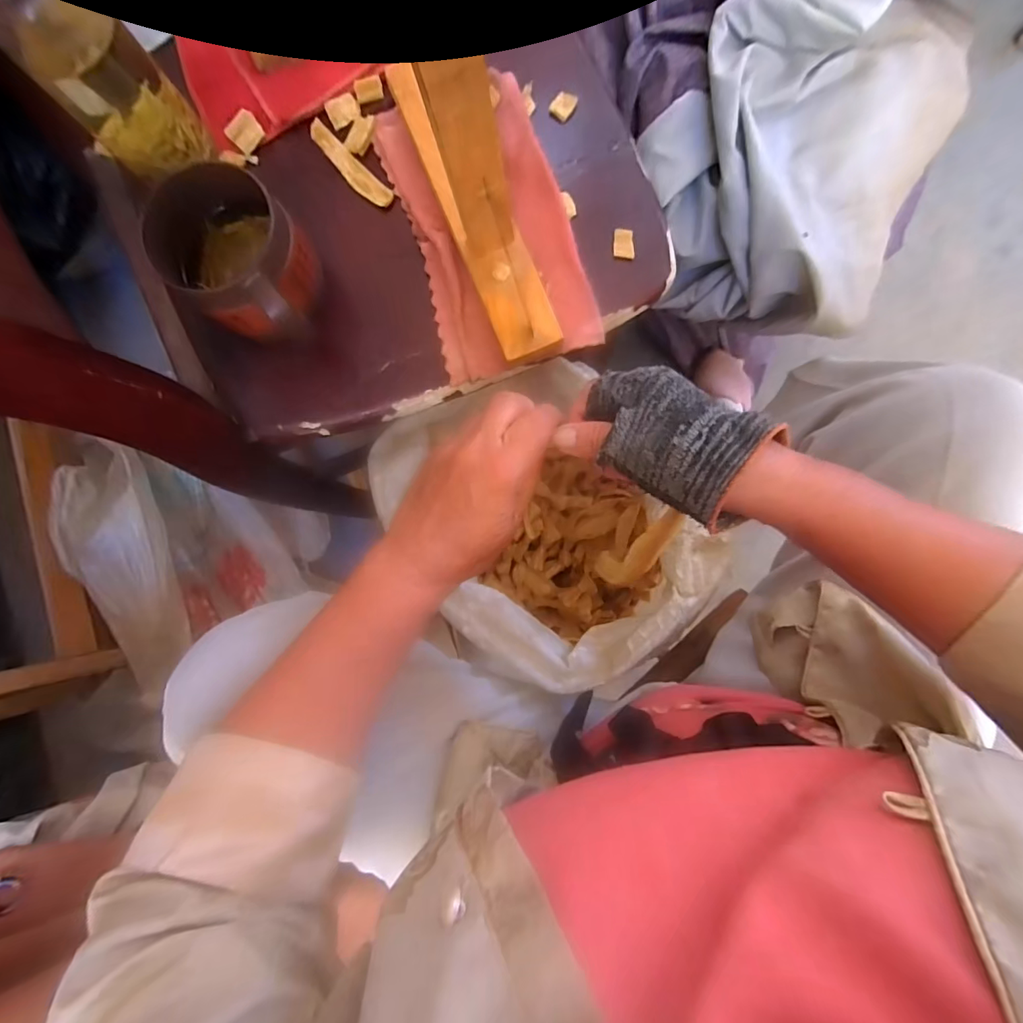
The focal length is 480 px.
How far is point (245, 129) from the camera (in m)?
0.397
